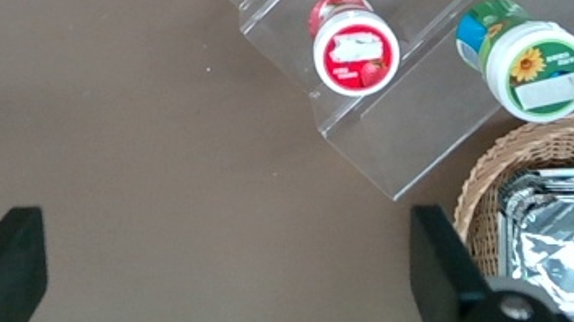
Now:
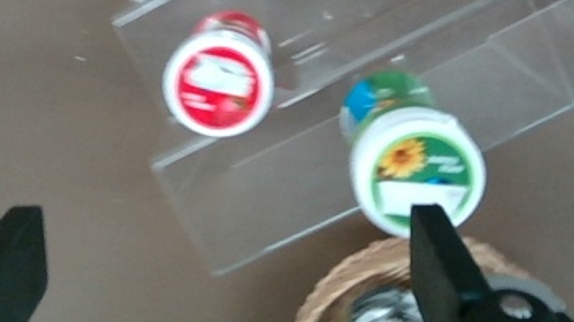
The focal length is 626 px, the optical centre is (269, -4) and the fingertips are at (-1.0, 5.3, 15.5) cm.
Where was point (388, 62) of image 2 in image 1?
out of view
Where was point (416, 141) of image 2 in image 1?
[534, 49]
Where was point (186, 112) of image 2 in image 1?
[339, 84]
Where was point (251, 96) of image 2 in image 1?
[384, 55]
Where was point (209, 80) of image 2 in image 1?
[349, 53]
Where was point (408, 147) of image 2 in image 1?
[529, 56]
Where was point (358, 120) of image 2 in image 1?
[476, 48]
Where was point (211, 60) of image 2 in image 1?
[345, 38]
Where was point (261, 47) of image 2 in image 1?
[376, 15]
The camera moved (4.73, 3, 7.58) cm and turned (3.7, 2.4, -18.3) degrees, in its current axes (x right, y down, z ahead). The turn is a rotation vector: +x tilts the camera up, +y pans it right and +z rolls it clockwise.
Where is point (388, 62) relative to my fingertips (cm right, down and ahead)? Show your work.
In image 1: out of view, so can't triangulate
Depth by eye ~ 34.3 cm
Right of the camera = (x - centre x) * depth / focal length = (388 - 269) * 34.3 / 626 = 6.5 cm
Down from the camera = (y - centre y) * depth / focal length = (62 - (-4)) * 34.3 / 626 = 3.6 cm
Offset = (right, down, depth) - fingertips = (6.5, 3.6, 34.3) - (-1.0, 5.3, 15.5) = (7.5, -1.7, 18.8) cm
Is that point where the fingertips would close? no
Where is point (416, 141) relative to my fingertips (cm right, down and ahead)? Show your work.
In image 1: (534, 49)
Lens distortion: small
Corrected for the turn = (534, 49) rotated by (-3.7, -2.4, 18.3) degrees = (471, 165)
Parallax in x = 471 - 416 = 55 px
Pixels from centre = 471 - 269 = 202 px
Depth = (focal length * move right - pixels from centre * move ahead) / parallax = (626 * 4.73 - 202 * 7.58) / 55 = (2960.98 - 1531.16) / 55 = 1429.82 / 55 = 26.0 cm
Right of the camera = (x - centre x) * depth / focal length = (416 - 269) * 26.0 / 626 = 6.1 cm
Down from the camera = (y - centre y) * depth / focal length = (141 - (-4)) * 26.0 / 626 = 6.0 cm
Offset = (right, down, depth) - fingertips = (6.1, 6.0, 26.0) - (-1.0, 5.3, 15.5) = (7.1, 0.7, 10.5) cm
Is that point where the fingertips would close? no
